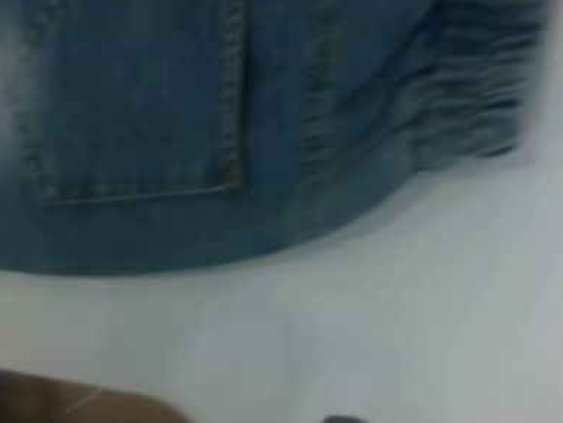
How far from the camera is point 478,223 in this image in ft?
1.187

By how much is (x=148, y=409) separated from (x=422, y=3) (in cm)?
21.7

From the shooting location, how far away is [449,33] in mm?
367

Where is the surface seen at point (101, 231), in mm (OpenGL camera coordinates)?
(-87, -10, -431)

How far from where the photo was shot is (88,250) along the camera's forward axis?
0.433m

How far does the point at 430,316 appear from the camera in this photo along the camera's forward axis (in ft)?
1.193

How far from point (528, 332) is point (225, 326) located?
0.133m

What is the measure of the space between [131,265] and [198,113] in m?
0.079

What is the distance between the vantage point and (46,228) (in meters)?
0.444

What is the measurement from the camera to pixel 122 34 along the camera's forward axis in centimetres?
44.0

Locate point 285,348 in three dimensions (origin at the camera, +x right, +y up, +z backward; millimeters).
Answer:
(2, -60, -387)

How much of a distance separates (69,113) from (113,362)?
126 millimetres

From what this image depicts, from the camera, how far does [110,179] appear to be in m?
0.431

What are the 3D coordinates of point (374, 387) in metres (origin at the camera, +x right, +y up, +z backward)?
(0.039, -0.073, -0.369)

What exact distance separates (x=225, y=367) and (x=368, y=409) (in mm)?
69

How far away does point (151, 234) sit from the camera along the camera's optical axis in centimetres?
41.9

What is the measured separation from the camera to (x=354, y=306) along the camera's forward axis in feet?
1.238

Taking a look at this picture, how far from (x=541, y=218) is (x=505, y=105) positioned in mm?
47
